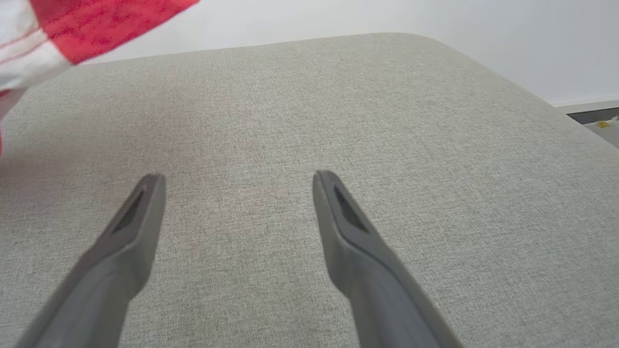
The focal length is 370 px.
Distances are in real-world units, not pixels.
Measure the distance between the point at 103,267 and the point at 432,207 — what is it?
0.207 metres

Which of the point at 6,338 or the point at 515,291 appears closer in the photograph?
the point at 6,338

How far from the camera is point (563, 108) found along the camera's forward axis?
0.874 m

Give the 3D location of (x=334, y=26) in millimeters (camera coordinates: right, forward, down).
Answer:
(44, 676, -268)

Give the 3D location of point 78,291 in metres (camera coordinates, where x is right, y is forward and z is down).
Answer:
(-0.044, 0.063, 0.023)

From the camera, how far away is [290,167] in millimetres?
259

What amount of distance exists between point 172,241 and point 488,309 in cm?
17.0

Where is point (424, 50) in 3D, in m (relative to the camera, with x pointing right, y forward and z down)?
(0.140, 0.476, -0.152)

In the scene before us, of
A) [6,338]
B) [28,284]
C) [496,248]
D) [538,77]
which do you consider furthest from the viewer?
[538,77]

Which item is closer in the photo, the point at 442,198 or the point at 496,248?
the point at 496,248

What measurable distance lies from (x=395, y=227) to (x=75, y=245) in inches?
7.51

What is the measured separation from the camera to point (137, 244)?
0.258 ft

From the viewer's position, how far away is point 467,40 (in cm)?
75.6

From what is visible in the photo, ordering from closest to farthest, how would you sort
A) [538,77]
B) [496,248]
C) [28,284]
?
1. [28,284]
2. [496,248]
3. [538,77]

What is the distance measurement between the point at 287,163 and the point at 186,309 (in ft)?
0.402

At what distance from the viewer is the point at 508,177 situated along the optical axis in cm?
26.7

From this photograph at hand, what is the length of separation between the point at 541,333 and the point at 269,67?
32.5 cm

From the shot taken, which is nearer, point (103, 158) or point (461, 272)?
point (461, 272)

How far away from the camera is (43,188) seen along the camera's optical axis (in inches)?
8.94

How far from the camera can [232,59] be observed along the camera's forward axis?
420 millimetres

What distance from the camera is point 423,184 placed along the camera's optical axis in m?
0.255

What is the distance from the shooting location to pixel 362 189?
0.808 feet

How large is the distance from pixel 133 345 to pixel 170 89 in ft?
0.832
